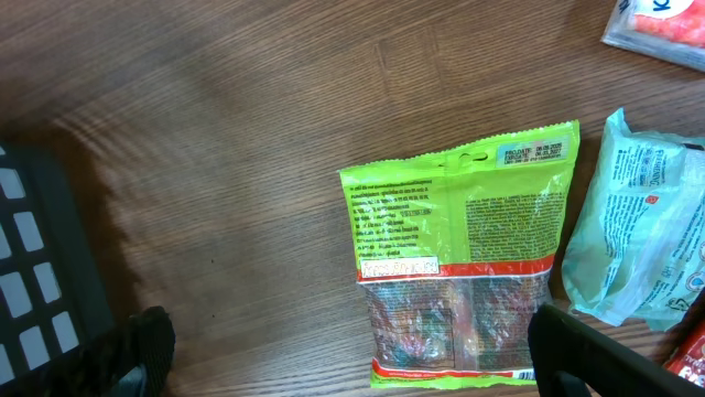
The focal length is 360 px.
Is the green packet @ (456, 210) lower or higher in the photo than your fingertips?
higher

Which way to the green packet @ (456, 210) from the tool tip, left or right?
right

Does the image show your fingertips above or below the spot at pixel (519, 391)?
above

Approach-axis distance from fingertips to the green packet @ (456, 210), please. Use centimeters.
12.3 centimeters

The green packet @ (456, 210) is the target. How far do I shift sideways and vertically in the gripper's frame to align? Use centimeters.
6.3 centimeters to the right, then 3.0 centimeters down

